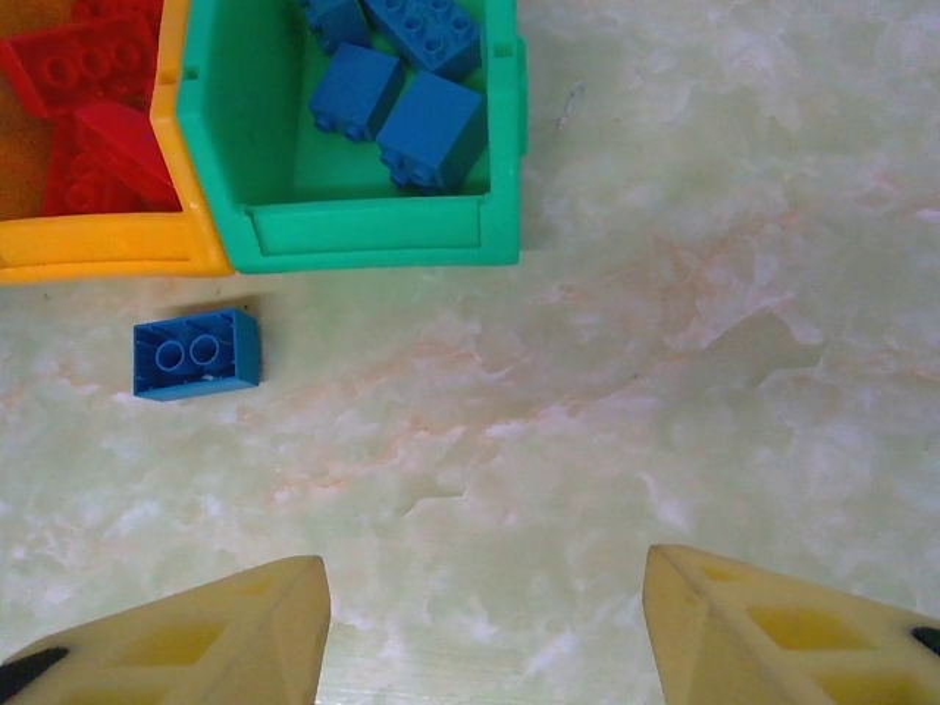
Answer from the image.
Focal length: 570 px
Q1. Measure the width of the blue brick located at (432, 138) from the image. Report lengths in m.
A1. 0.042

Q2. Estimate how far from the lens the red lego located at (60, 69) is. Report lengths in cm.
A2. 25.6

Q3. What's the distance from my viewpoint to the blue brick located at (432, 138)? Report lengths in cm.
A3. 23.7

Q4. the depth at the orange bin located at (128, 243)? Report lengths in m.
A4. 0.239

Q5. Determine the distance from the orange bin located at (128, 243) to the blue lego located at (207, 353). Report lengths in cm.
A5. 5.6

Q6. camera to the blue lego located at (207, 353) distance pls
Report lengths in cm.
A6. 25.0

